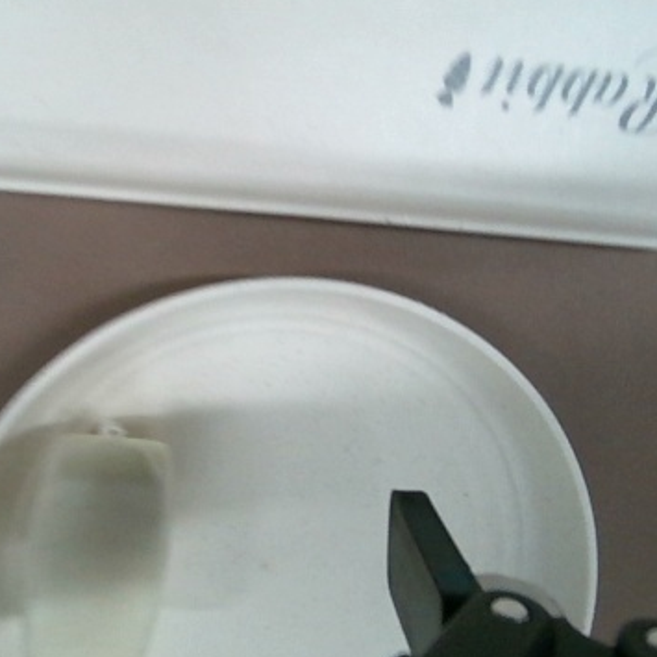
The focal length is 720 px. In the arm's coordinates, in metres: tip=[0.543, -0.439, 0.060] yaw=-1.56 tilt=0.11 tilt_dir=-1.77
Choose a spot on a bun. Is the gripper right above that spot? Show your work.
Bun: pixel (97, 552)
Spot straight below the gripper: (168, 444)
Error right in the image ≈ -0.022 m
Error up in the image ≈ -0.029 m
Image right, in the arm's axes = (cos(yaw), sin(yaw)) = (cos(-1.56), sin(-1.56)) = (0.011, -1.000)
Image up, in the arm's axes = (-sin(yaw), cos(yaw)) = (1.000, 0.011)
Move = error right · image right + error up · image up = -0.022 · (0.011, -1.000) + (-0.029) · (1.000, 0.011) = (-0.029, 0.022) m
New position = tip + move = (0.543, -0.439) + (-0.029, 0.022) = (0.514, -0.417) m
Length of the move = √((-0.029)² + 0.022²) = 0.036 m
Lined up (within 0.02 m)? 0.036 ≥ 0.02, so no
